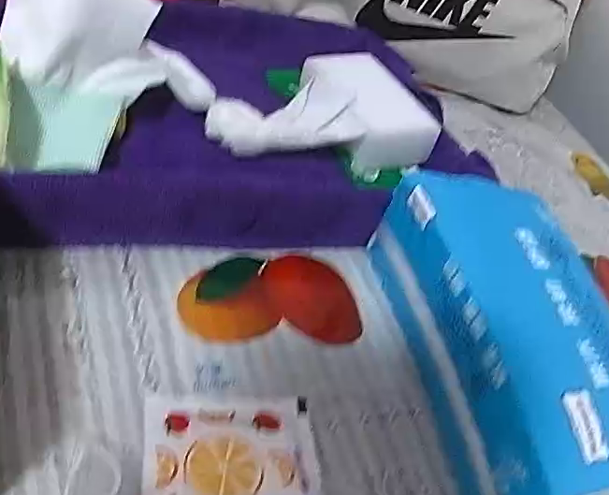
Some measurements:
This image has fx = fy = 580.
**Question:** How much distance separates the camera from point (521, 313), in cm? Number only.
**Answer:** 21.2

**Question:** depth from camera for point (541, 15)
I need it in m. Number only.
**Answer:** 0.464

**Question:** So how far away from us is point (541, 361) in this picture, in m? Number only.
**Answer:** 0.197

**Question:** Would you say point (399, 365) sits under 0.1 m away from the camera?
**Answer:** No.

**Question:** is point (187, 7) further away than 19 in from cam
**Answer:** No.

